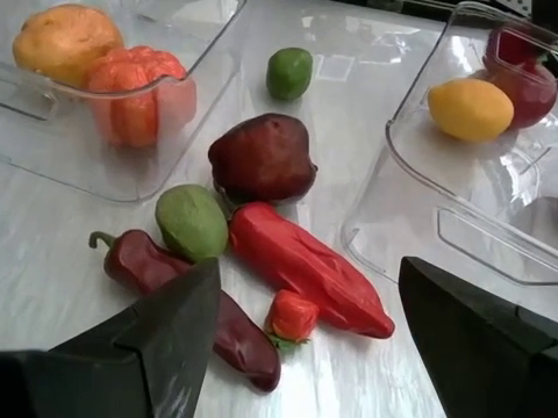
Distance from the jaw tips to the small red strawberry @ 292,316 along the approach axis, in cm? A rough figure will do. I'd say 9 cm.
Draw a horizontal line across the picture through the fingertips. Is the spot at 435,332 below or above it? The spot at 435,332 appears below the fingertips in the picture.
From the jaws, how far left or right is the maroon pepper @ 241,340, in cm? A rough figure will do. 3 cm to the left to line up with the maroon pepper @ 241,340.
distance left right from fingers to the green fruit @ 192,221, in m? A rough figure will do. Roughly 0.06 m to the left.
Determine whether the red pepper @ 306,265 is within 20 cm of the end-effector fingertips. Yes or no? yes
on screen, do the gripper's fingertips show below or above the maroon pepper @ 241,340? In the frame, the gripper's fingertips are above the maroon pepper @ 241,340.
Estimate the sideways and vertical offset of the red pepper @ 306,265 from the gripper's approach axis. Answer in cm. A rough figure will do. In gripper coordinates, pointing the fingers straight at the red pepper @ 306,265 calls for a shift of 1 cm to the right and 6 cm down.
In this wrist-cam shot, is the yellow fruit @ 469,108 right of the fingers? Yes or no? yes
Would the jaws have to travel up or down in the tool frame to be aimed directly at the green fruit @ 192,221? To aim directly at the green fruit @ 192,221, the end effector must shift, in its own frame, down.
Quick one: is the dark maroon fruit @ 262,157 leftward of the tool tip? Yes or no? yes
